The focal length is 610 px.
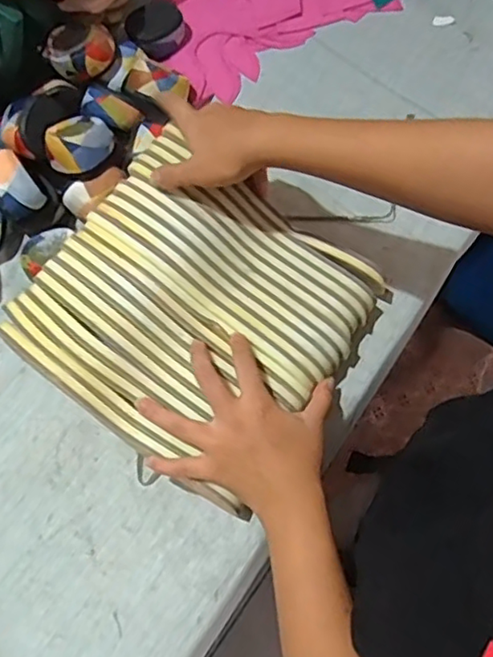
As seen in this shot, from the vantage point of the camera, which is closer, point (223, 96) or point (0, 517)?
point (0, 517)

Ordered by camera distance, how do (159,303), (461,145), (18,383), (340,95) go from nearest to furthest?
(461,145)
(159,303)
(18,383)
(340,95)

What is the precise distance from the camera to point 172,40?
2.110 ft

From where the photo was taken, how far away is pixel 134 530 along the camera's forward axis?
543 mm

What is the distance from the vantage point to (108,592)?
1.740 ft

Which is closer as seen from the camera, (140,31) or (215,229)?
(215,229)

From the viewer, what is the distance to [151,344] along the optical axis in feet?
1.702

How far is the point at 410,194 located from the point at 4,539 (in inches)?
17.06

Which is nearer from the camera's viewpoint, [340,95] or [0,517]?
[0,517]

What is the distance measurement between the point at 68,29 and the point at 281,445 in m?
0.446

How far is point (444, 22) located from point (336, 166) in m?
0.376

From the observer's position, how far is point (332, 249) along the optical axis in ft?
1.756

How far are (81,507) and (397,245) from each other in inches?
14.51

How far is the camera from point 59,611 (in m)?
0.531

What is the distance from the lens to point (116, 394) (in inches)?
20.14

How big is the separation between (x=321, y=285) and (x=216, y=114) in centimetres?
17.0

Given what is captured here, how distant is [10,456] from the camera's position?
57.1cm

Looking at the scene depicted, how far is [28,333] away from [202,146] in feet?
0.659

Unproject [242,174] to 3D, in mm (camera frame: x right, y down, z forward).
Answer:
(-3, -117, 455)

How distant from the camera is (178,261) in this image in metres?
0.518

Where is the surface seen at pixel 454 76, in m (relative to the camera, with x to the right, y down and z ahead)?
(0.227, -0.277, 0.630)

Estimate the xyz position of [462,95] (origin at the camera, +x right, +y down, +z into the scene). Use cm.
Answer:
(23.5, -25.4, 62.5)

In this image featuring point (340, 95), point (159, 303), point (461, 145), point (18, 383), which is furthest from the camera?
point (340, 95)
